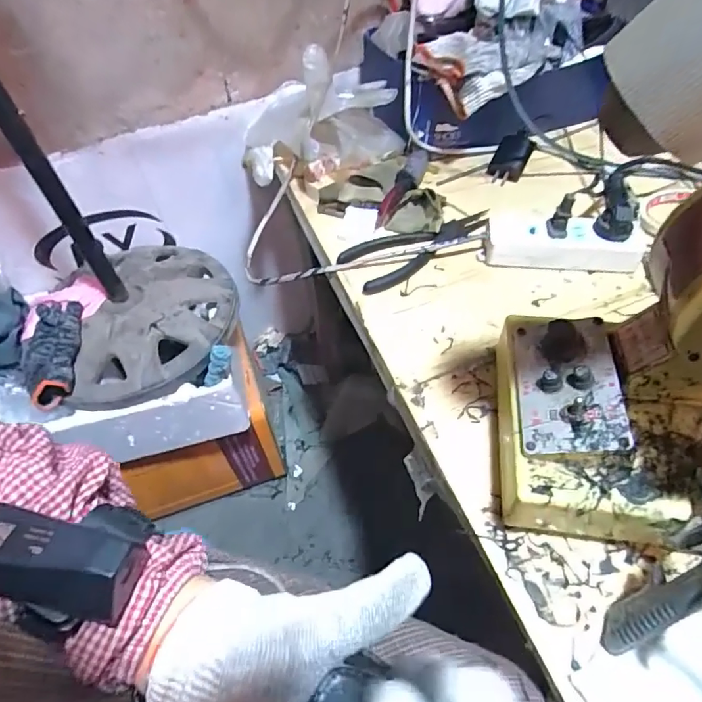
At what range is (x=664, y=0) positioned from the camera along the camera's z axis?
0.641 ft

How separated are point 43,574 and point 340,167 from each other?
0.556 meters

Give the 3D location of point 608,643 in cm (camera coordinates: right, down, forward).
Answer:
(16.0, 18.2, 31.5)

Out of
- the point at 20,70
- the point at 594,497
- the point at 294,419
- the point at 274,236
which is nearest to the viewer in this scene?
the point at 594,497

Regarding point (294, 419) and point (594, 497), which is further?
point (294, 419)

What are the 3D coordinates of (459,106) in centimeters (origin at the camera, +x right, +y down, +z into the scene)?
(12.5, -28.1, 58.4)

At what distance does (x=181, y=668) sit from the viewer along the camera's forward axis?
0.223 meters

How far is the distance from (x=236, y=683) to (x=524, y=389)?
260 millimetres

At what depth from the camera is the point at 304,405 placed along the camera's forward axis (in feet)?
3.364

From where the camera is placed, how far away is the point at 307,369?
41.69 inches

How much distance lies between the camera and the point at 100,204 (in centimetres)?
74.5

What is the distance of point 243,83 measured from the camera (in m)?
0.713

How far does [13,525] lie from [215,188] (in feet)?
2.269

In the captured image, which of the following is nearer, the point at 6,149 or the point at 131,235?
the point at 6,149

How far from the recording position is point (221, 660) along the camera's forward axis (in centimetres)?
21.9

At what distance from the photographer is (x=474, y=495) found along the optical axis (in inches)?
15.16

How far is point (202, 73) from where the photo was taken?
68.6 centimetres

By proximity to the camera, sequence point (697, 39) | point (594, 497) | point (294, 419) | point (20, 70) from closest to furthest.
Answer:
point (697, 39)
point (594, 497)
point (20, 70)
point (294, 419)

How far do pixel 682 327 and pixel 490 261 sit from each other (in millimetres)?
263

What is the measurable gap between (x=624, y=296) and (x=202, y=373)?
0.495m

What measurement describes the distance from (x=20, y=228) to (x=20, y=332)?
160 mm

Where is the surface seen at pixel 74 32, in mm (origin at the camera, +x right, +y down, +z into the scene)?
(-319, -367, 585)

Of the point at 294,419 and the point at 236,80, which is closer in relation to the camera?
the point at 236,80
